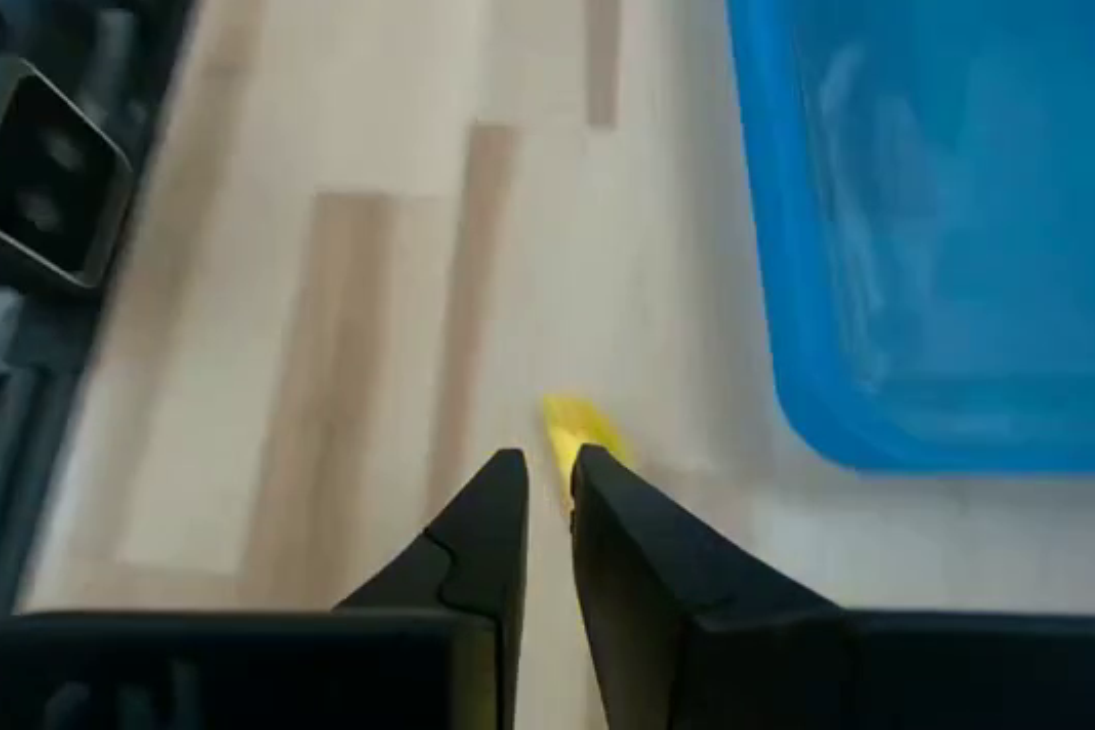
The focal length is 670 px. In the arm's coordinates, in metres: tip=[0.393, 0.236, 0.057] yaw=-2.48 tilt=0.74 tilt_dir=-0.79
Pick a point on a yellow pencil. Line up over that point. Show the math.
Yellow pencil: pixel (577, 425)
Where the gripper would land: (550, 525)
Offset right in the image ~ 0.008 m
Offset up in the image ~ 0.024 m
Image right, in the arm's axes = (cos(yaw), sin(yaw)) = (cos(-2.48), sin(-2.48)) = (-0.789, -0.614)
Image up, in the arm's axes = (-sin(yaw), cos(yaw)) = (0.614, -0.789)
Move = offset right * image right + offset up * image up = 0.008 * (-0.789, -0.614) + 0.024 * (0.614, -0.789) = (0.008, -0.024) m
New position = tip + move = (0.393, 0.236) + (0.008, -0.024) = (0.401, 0.212) m
Length of the move = sqrt(0.008**2 + (-0.024)**2) = 0.025 m
Lined up before the move (within 0.02 m)? 0.025 >= 0.02, so no
